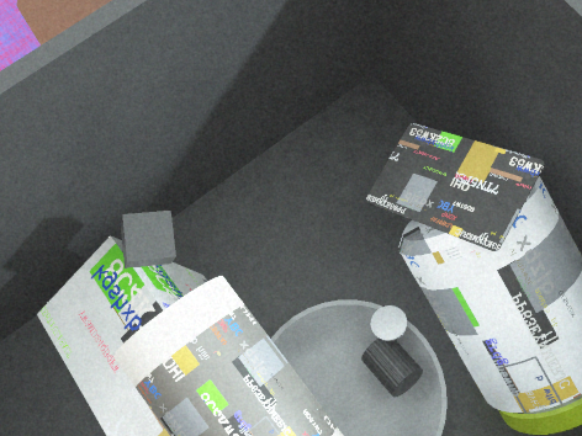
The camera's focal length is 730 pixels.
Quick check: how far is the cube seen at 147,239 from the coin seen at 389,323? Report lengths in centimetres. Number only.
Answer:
16.4
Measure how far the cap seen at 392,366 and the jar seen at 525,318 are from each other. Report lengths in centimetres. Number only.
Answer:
9.7
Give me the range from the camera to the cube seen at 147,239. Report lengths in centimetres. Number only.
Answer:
37.3
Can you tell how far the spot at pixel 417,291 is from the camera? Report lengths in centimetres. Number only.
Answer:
48.5
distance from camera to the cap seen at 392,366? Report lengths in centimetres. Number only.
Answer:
43.8
